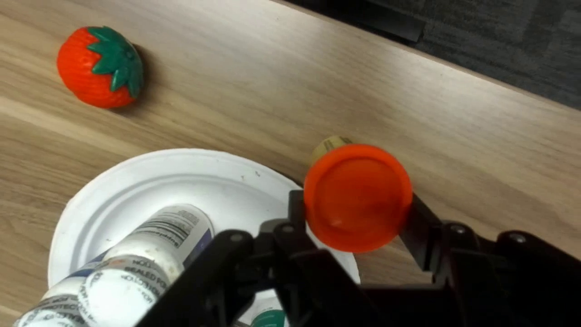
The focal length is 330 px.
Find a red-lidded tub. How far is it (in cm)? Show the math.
Position in the image: (356, 193)
Edge pixels: (341, 250), (371, 145)
Span in pixels = √((371 - 341)² + (250 - 145)²) = 109 px
Real span ≈ 5.0 cm
Depth = focal length × real span / span in pixels = 330 × 5.0 / 109 = 15.1 cm
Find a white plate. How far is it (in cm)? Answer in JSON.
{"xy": [245, 186], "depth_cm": 21.4}
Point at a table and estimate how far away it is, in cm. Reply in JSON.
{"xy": [476, 136], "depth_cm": 21.5}
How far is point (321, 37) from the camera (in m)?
0.208
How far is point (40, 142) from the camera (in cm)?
23.2
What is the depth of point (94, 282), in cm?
15.7
